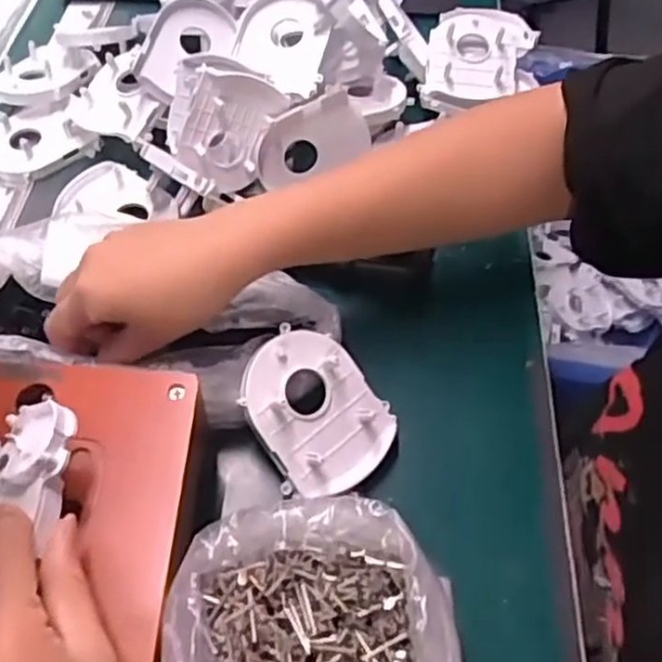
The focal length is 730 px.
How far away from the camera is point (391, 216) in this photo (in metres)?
0.400

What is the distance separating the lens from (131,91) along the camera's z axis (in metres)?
0.500

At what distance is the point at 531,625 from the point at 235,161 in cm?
31.5

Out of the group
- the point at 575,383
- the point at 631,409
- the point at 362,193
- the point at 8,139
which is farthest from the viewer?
the point at 575,383

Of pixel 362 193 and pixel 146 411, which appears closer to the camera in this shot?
pixel 146 411

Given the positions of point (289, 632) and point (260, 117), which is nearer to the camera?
point (289, 632)

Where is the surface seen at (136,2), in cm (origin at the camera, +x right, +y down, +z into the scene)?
(-17.5, -29.5, 61.0)

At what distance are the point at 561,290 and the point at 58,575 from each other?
0.727 meters

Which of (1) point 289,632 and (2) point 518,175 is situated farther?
(2) point 518,175

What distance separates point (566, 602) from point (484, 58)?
36.6 centimetres

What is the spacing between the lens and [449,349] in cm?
45.3

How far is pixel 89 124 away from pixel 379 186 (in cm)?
23.4

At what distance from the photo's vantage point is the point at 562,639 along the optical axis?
373 millimetres

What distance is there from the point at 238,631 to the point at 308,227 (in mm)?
192

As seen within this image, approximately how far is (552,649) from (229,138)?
334 mm

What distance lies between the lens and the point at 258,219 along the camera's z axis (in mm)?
381

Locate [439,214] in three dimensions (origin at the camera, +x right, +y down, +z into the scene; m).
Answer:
(0.059, -0.065, 0.404)

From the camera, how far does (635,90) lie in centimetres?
34.8

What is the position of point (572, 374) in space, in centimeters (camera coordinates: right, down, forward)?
(19.4, 3.1, 62.5)

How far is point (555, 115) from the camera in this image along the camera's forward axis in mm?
380

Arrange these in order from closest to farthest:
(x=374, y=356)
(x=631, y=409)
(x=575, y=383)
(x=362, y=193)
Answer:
(x=631, y=409)
(x=362, y=193)
(x=374, y=356)
(x=575, y=383)

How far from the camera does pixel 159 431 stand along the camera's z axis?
0.346 meters

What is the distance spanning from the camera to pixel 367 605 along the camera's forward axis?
0.301 meters
